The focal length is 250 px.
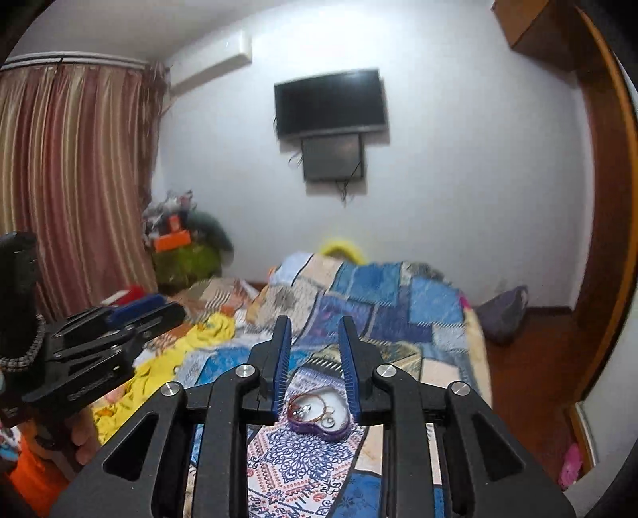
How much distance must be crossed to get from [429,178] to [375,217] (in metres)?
0.449

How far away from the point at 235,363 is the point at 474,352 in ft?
2.200

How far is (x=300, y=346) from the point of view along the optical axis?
0.654 meters

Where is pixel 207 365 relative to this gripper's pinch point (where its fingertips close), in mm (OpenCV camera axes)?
(-240, 200, 376)

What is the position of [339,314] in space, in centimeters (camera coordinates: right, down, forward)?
(9.3, 16.7, 79.0)

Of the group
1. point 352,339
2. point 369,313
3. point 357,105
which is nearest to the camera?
point 352,339

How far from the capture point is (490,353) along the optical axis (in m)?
1.116

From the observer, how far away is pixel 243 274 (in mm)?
2064

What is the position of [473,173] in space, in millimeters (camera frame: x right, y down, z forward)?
(1039, -577, 1242)

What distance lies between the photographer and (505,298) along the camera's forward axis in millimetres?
1219

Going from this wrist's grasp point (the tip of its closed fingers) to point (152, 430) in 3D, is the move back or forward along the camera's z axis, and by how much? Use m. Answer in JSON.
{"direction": "back", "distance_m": 0.081}

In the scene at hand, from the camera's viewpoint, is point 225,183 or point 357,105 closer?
point 357,105

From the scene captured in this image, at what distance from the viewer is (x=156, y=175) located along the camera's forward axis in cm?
199.2

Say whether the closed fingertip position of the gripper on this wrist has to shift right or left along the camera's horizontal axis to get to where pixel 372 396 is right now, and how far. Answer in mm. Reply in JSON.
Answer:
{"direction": "right", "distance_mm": 19}

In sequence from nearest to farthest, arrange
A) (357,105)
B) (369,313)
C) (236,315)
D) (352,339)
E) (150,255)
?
1. (352,339)
2. (369,313)
3. (236,315)
4. (357,105)
5. (150,255)

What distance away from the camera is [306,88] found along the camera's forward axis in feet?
4.381

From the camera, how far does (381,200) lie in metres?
1.518

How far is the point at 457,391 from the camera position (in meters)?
0.063

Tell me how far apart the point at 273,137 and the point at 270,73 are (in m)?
0.545

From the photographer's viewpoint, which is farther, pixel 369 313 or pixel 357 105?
pixel 357 105

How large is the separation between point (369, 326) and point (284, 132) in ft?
4.463

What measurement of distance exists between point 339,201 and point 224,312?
3.341 feet

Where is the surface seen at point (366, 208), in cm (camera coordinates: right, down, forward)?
(36.5, -36.3, 156.9)

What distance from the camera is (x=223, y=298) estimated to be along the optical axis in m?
1.243

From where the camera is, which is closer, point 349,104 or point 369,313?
point 369,313

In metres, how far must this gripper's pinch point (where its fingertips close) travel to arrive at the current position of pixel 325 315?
0.689

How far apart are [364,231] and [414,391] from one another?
161.4 centimetres
